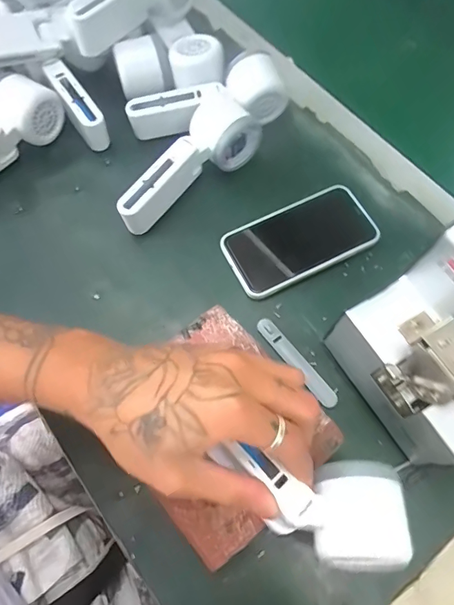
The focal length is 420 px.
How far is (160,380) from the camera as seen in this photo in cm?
23.3

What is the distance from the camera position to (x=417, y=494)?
33.3 cm

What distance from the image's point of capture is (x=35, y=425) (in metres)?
0.497

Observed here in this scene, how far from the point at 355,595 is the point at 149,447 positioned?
20.6cm

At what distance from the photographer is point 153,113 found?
433mm

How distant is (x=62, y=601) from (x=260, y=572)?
206mm

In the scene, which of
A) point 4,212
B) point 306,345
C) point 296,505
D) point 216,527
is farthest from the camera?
point 4,212

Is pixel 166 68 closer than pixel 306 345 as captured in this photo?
No

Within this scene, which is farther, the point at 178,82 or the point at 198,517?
the point at 178,82

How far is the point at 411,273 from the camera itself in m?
0.312

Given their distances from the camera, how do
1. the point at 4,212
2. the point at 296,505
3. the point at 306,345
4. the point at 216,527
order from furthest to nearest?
1. the point at 4,212
2. the point at 306,345
3. the point at 216,527
4. the point at 296,505

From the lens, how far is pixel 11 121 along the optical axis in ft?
1.360

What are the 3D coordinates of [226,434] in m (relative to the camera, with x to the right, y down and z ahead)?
(0.000, 0.070, 0.225)

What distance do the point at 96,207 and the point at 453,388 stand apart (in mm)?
357

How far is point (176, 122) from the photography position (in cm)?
44.4

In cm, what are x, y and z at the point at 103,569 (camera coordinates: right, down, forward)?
(-12.8, 27.7, 43.9)

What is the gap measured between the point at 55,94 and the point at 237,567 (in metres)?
0.450

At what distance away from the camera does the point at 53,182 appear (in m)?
0.440

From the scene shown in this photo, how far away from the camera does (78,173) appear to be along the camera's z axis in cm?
44.2

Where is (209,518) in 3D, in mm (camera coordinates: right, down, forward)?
(-12, 148, 289)

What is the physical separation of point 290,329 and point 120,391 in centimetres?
19.3

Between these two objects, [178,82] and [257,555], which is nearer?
[257,555]

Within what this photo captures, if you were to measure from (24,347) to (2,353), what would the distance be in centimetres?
1.3
